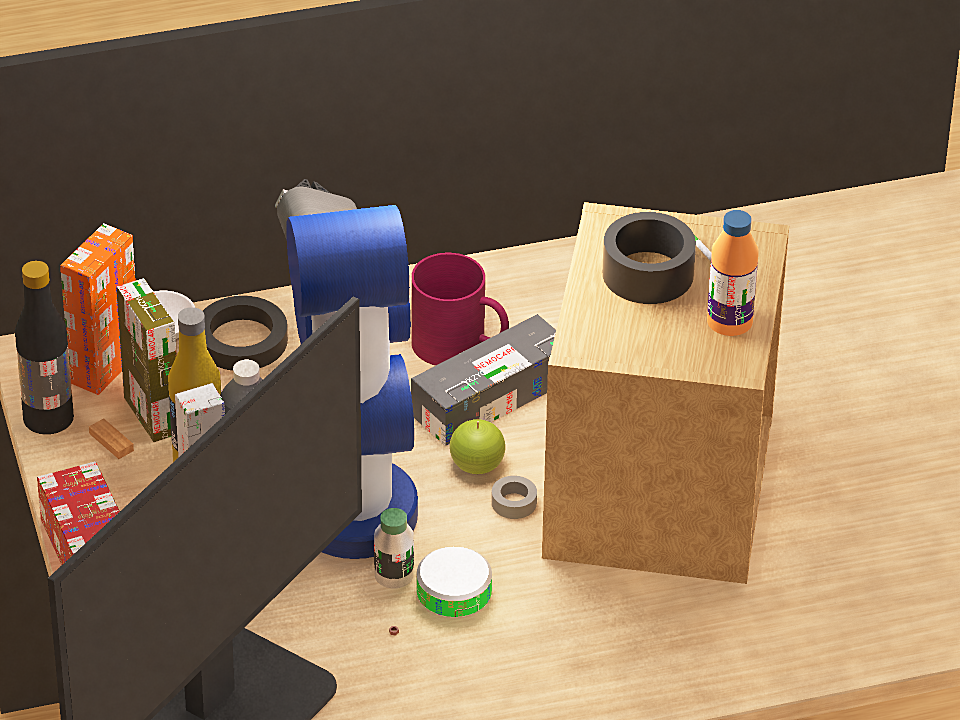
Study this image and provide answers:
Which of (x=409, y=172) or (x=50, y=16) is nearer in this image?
(x=409, y=172)

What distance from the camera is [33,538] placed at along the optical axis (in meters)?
5.051

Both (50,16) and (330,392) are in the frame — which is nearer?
(330,392)

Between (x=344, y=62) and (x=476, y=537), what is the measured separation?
0.716 metres

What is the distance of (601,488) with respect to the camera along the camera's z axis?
415.4 centimetres

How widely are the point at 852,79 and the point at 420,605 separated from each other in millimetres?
1123

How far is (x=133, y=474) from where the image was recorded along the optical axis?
14.231 feet

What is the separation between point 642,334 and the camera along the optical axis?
4.083 meters

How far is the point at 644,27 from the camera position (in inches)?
187.26

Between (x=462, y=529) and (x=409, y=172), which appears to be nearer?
(x=462, y=529)

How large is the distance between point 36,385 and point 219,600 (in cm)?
51.8

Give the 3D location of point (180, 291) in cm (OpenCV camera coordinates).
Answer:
(-38.9, -8.9, 483.3)

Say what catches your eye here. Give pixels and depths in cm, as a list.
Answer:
- mug (449, 306): 441.8 cm

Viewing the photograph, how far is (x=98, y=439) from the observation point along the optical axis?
4375 mm

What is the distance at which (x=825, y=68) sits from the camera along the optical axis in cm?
488.8

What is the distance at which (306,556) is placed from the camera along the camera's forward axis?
407.1cm

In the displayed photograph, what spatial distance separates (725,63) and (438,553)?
950 millimetres

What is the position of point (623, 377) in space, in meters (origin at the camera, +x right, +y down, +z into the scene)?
(0.156, 0.019, 4.038)
